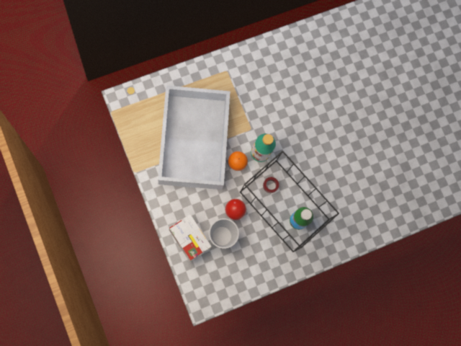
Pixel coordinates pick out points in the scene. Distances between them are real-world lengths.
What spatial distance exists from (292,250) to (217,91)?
0.55 metres

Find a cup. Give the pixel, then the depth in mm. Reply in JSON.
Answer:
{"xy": [223, 233], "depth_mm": 2246}

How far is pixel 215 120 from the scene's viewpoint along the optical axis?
7.607 feet

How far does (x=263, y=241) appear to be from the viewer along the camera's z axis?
2.26 metres

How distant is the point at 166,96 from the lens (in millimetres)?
2245

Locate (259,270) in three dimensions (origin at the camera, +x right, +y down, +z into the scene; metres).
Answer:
(0.090, 0.301, 2.236)

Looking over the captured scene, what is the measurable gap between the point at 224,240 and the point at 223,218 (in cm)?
9.2

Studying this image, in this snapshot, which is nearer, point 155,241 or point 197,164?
point 197,164

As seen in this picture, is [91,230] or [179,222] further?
[91,230]

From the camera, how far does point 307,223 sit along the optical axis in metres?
2.18

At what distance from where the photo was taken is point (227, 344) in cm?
285.6

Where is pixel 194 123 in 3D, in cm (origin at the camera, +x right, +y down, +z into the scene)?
(-11.4, -15.7, 231.0)

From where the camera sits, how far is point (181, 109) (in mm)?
2316

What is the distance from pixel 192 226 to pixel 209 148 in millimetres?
269

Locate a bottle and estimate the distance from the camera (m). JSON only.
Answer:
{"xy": [263, 148], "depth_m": 2.174}

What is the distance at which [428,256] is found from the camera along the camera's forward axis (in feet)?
9.86

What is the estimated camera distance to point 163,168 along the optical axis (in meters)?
2.27

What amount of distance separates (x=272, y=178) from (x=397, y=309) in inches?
39.98

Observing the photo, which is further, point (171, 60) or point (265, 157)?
point (171, 60)
